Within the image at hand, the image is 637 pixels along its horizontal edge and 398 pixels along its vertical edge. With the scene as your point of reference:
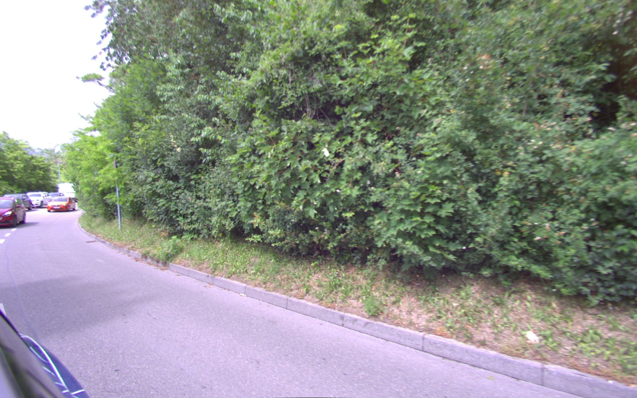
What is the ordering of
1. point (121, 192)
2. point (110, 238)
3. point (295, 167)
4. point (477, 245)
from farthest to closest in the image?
point (121, 192) > point (110, 238) > point (295, 167) > point (477, 245)

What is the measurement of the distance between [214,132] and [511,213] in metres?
5.85

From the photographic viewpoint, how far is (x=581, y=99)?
3.04m

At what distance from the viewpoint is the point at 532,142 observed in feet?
10.8

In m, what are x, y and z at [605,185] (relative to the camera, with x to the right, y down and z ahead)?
(2.45, -0.10, 2.77)

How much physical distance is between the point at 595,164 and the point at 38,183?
218 ft

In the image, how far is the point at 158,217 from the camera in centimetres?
1033

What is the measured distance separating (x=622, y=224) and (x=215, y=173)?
5.90 metres

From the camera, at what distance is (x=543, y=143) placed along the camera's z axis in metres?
3.32

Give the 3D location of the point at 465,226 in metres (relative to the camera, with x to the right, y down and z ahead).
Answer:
(1.66, 0.31, 3.62)

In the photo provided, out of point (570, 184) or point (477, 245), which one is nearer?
point (570, 184)

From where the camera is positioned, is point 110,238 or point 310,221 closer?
point 310,221

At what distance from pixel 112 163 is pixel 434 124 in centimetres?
1207

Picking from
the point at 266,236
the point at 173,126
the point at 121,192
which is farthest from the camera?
the point at 121,192

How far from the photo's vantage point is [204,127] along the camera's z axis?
7914 mm

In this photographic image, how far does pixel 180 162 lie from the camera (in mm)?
8210

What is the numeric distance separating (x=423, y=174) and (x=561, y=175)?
124 centimetres

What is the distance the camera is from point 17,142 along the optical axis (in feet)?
152

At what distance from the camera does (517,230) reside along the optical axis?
10.8ft

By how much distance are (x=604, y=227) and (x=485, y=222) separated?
36.4 inches

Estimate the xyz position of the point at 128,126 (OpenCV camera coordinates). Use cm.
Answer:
(-568, -213, 1018)

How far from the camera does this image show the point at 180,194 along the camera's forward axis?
8085mm

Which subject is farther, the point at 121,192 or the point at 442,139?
the point at 121,192
